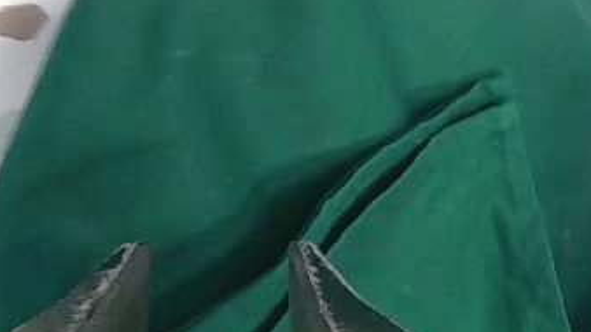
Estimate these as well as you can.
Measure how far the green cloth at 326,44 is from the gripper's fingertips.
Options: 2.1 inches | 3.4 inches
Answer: 3.4 inches
